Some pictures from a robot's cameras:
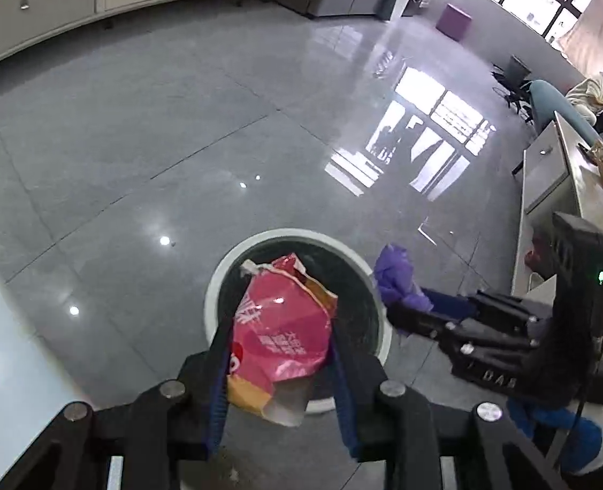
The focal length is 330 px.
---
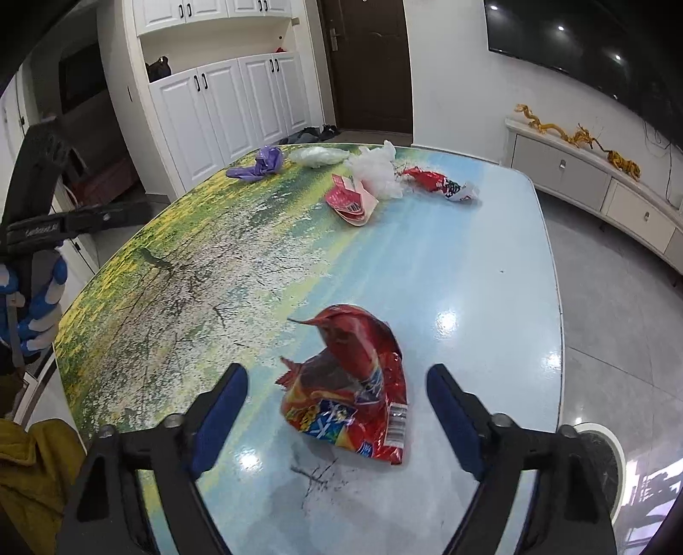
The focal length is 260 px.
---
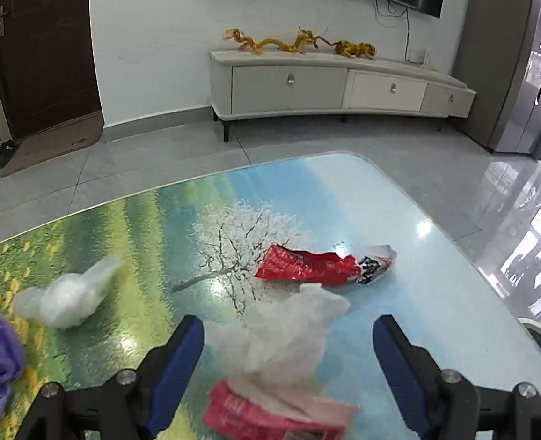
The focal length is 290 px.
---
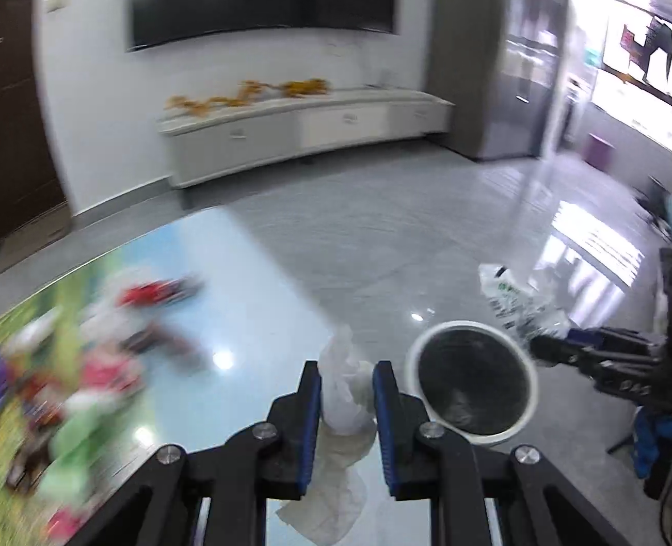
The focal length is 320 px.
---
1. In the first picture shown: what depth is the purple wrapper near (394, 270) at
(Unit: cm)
22 cm
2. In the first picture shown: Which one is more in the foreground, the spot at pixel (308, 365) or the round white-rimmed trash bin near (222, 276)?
the spot at pixel (308, 365)
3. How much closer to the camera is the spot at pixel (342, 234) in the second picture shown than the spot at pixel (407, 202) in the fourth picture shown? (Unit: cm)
124 cm
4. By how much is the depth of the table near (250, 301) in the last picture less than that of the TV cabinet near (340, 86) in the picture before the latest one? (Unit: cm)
99 cm
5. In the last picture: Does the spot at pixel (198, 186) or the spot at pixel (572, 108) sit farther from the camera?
the spot at pixel (572, 108)
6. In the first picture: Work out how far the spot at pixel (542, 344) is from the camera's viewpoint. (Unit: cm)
16 cm
